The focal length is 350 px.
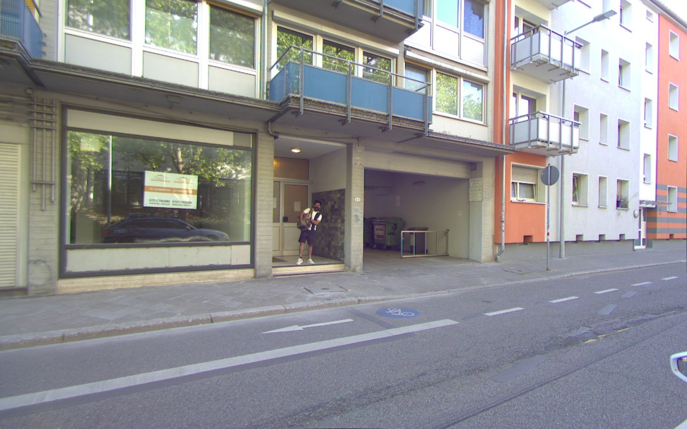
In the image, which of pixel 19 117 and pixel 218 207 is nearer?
pixel 19 117

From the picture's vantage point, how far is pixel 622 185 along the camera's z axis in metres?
17.3

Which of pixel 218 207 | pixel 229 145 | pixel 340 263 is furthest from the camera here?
pixel 218 207

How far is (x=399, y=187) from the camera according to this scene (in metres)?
16.2

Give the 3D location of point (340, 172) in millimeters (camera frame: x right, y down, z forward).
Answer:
(-166, -1186, 9856)

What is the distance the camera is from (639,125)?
1809 cm

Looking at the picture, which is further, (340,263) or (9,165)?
(340,263)

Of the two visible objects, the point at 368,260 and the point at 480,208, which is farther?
the point at 480,208

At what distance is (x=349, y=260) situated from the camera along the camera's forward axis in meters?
9.51

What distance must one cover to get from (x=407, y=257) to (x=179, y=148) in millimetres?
7493

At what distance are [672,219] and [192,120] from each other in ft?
83.5

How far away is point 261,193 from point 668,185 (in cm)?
2377

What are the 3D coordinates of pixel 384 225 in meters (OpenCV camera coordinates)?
(1.65, 0.33, 15.32)

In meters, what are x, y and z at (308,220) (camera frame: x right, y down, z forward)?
(-0.98, 0.09, 9.26)

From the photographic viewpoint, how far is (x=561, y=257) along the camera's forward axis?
13.5 m

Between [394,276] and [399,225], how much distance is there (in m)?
6.86

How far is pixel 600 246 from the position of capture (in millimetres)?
16442

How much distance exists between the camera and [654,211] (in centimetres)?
1896

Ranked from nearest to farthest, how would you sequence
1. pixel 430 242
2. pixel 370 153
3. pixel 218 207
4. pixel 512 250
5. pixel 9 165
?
pixel 9 165 → pixel 370 153 → pixel 218 207 → pixel 512 250 → pixel 430 242

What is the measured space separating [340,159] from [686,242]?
24.4 m

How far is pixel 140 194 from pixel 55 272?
6.47 ft

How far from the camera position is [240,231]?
29.0ft

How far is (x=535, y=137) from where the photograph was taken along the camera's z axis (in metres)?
11.9
